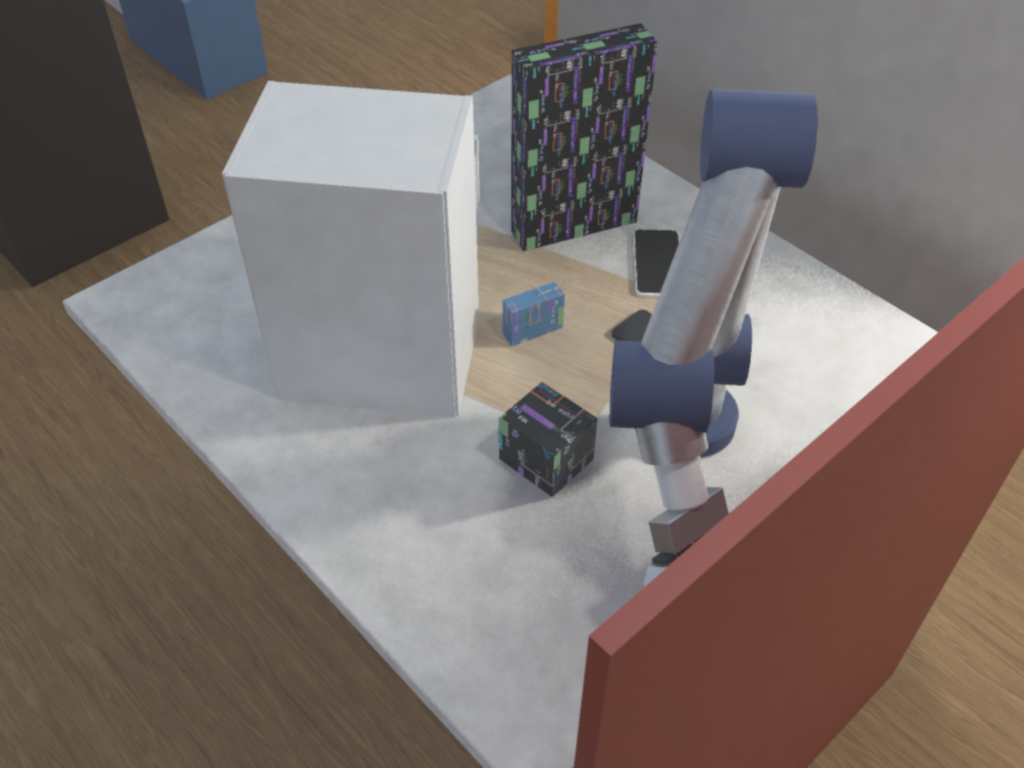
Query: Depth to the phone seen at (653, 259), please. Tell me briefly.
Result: Depth: 1.59m.
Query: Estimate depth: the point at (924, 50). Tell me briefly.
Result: About 1.44m from the camera.
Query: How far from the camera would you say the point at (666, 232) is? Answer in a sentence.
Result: It's roughly 1.63m from the lens.
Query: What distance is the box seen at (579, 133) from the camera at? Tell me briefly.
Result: Maybe 1.49m.
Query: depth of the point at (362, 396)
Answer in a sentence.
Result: Its depth is about 1.39m.
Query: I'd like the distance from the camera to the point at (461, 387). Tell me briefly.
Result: Around 1.39m.
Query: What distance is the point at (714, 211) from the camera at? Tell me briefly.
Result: Maybe 0.99m.
